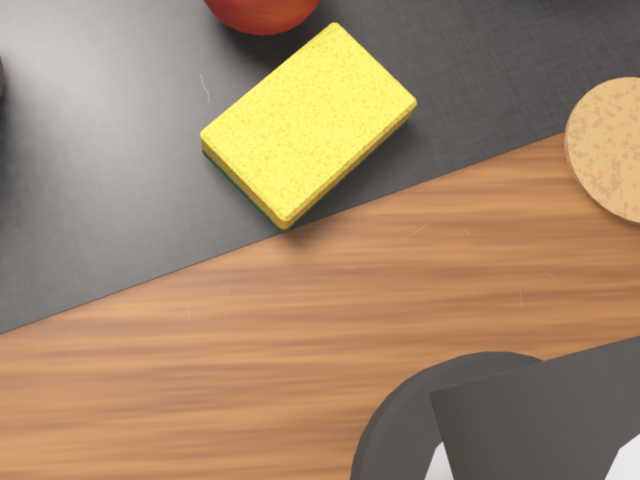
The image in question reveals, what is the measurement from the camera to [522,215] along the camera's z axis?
40.3 centimetres

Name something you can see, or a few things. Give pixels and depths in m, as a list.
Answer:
- sponge (307,126): 0.374 m

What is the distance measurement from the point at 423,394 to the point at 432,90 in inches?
6.63

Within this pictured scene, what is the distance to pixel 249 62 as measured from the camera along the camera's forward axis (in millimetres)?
406

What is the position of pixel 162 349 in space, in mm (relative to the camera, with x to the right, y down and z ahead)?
(-75, 52, 364)

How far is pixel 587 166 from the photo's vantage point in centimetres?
40.9

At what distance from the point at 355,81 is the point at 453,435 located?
8.44 inches

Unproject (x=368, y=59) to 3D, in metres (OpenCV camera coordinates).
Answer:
(0.025, -0.091, 0.387)

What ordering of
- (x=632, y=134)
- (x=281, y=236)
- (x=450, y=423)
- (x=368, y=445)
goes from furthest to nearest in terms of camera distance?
(x=632, y=134), (x=281, y=236), (x=368, y=445), (x=450, y=423)

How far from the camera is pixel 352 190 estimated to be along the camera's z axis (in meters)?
0.394

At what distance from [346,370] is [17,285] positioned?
0.162 metres

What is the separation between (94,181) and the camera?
380 millimetres

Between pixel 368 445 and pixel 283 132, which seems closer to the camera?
pixel 368 445

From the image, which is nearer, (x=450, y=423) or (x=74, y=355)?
(x=450, y=423)

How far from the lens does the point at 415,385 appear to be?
0.340 m

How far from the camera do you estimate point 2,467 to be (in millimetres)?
343

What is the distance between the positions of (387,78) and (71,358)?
20.6 cm

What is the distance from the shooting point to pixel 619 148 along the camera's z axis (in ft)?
1.357
